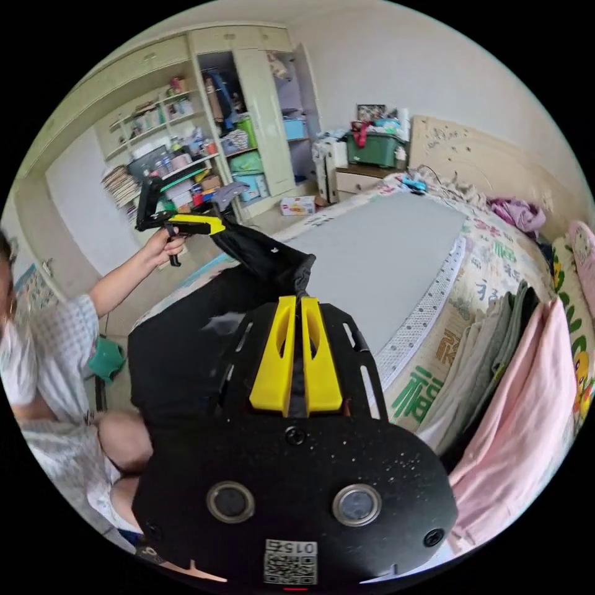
Operator: what is the distance from camera to pixel (431,240) minus the distance to pixel (213,338)
Give it in inches.
Robot: 5.3
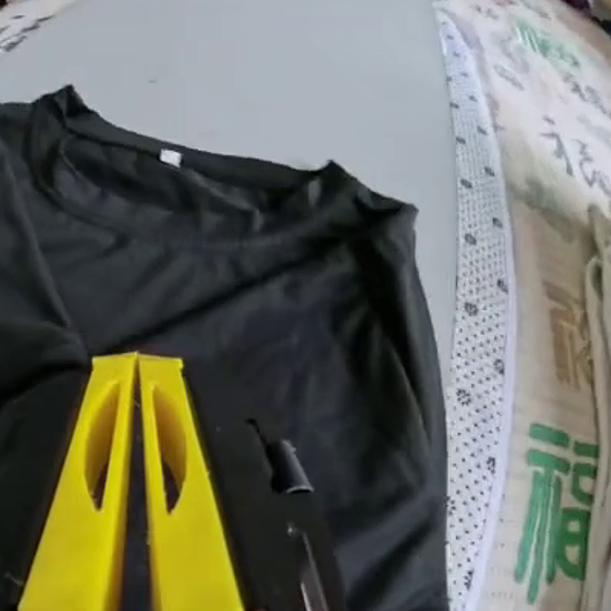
Operator: what is the distance from camera to pixel (511,286) minus the distance to pixel (16,355)
Give it in inches.
Robot: 5.4
